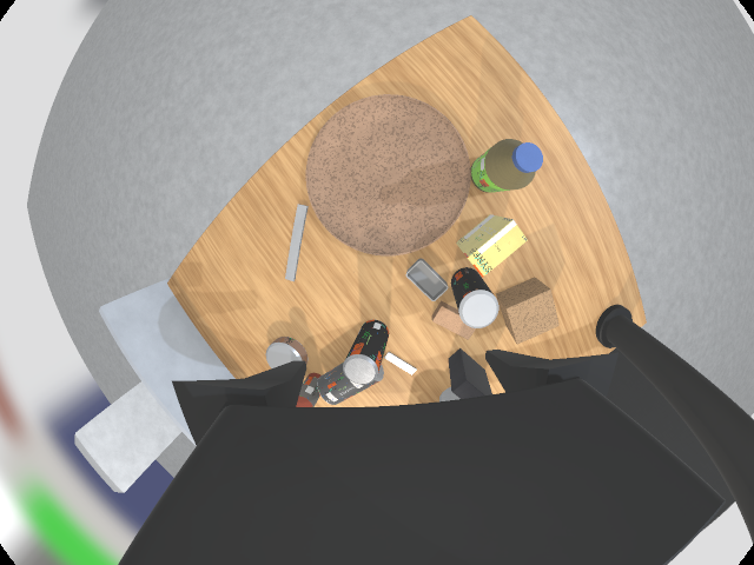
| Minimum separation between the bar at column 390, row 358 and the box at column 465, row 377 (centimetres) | 6.4 |
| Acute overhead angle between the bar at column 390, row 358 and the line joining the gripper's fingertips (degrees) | 34 |
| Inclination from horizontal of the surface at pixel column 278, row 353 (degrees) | 0 |
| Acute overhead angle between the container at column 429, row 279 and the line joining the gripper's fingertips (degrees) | 45 |
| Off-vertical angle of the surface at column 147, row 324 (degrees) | 0 |
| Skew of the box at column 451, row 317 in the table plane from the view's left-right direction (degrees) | 26 |
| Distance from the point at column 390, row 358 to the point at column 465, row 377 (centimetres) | 16.3 |
